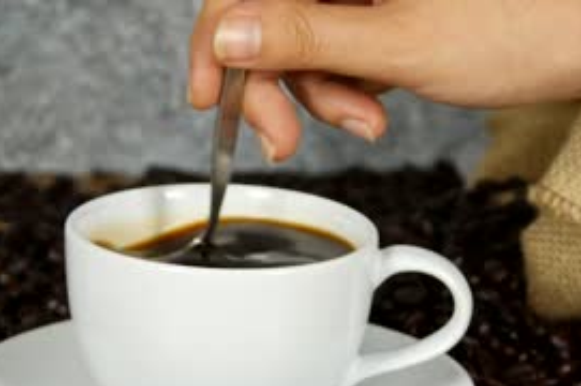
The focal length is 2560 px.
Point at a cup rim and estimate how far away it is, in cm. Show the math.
Location: (217, 271)
Edges: (65, 224), (378, 239)
Size in pixels = sqrt((378 - 65)^2 + (239 - 224)^2) = 313 px
True size ≈ 8.6 cm
Depth = focal length * true size / size in pixels = 2560 * 8.6 / 313 = 70.3 cm
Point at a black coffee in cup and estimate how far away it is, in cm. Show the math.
Location: (245, 245)
Edges: (123, 249), (352, 245)
Size in pixels = sqrt((352 - 123)^2 + (249 - 245)^2) = 229 px
True size ≈ 6.5 cm
Depth = focal length * true size / size in pixels = 2560 * 6.5 / 229 = 72.7 cm
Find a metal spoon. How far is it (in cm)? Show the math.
Location: (217, 166)
Edges: (194, 258), (241, 69)
Size in pixels = sqrt((241 - 194)^2 + (258 - 69)^2) = 195 px
True size ≈ 5.6 cm
Depth = focal length * true size / size in pixels = 2560 * 5.6 / 195 = 73.5 cm
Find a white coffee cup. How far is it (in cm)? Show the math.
Location: (232, 318)
Edges: (73, 314), (468, 322)
Size in pixels = sqrt((468 - 73)^2 + (322 - 314)^2) = 395 px
True size ≈ 10.7 cm
Depth = focal length * true size / size in pixels = 2560 * 10.7 / 395 = 69.3 cm
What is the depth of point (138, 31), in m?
1.07
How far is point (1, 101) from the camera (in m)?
1.09
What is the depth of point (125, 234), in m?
0.74
